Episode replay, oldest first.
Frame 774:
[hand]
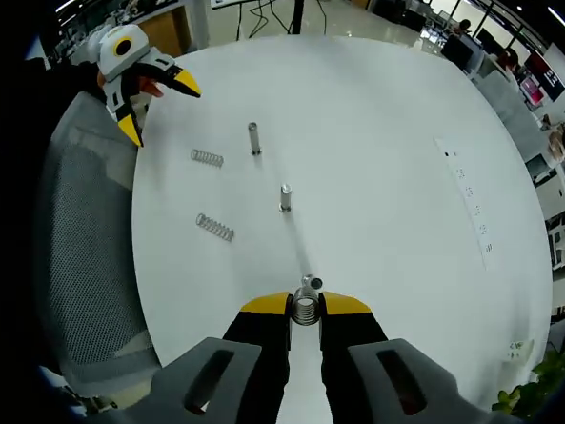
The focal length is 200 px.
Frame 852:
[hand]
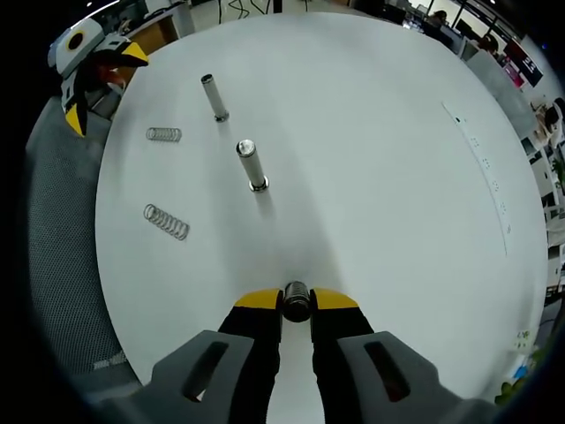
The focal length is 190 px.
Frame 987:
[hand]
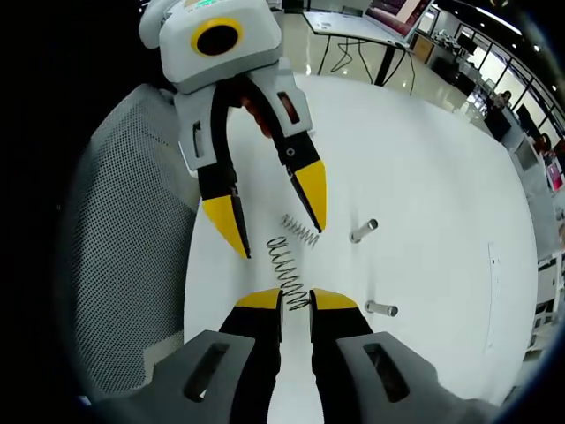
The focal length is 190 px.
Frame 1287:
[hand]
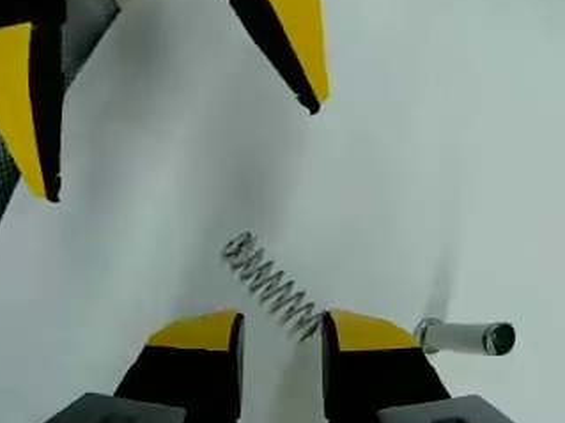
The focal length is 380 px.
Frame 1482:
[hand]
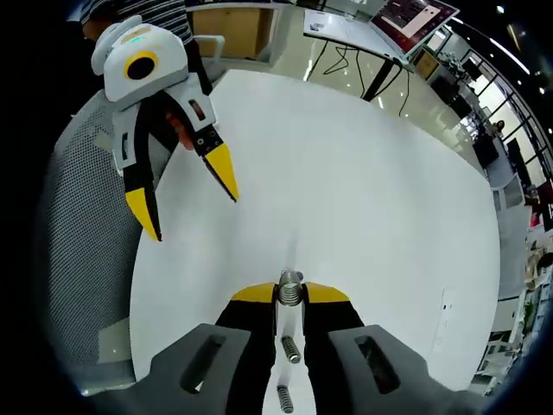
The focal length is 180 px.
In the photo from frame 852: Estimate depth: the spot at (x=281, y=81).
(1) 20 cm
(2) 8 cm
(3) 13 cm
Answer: 1
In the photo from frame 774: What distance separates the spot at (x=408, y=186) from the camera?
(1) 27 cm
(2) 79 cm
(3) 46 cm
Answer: 1
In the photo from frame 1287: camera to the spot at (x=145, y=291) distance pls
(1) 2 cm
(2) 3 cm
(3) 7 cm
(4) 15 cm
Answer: 4
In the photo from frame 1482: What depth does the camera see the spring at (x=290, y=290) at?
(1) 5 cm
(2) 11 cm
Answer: 2
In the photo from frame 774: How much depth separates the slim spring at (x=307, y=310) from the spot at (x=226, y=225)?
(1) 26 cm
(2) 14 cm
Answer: 2
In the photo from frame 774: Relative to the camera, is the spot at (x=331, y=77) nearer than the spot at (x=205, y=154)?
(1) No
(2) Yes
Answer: 1
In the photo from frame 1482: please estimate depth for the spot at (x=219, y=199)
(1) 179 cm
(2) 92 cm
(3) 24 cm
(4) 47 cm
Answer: 3
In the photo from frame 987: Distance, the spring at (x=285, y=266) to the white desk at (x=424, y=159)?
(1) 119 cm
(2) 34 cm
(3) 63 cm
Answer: 2
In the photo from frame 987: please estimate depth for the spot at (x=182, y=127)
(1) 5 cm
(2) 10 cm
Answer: 2
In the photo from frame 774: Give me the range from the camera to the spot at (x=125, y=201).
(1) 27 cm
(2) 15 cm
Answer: 1
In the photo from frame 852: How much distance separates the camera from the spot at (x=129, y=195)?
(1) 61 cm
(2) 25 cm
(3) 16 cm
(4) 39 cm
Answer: 3
